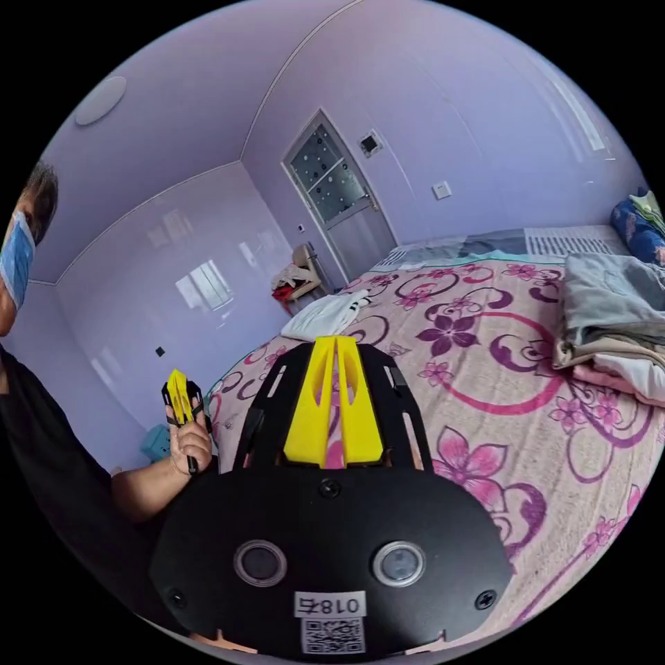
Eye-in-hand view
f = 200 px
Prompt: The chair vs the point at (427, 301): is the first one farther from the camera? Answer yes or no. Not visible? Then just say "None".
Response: yes

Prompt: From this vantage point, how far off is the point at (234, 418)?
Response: about 0.54 m

